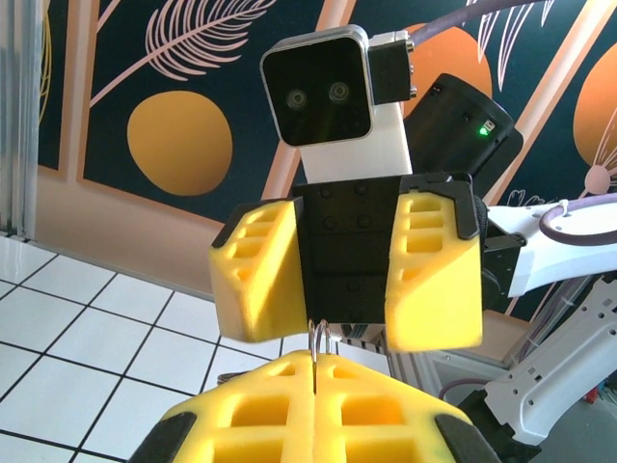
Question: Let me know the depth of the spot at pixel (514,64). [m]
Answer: 0.572 m

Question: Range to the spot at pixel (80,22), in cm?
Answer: 56.1 cm

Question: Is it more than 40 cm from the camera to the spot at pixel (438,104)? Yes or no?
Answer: No

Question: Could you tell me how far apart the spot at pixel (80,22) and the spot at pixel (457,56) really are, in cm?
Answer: 56.5 cm

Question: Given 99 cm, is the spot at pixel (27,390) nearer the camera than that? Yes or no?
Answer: Yes

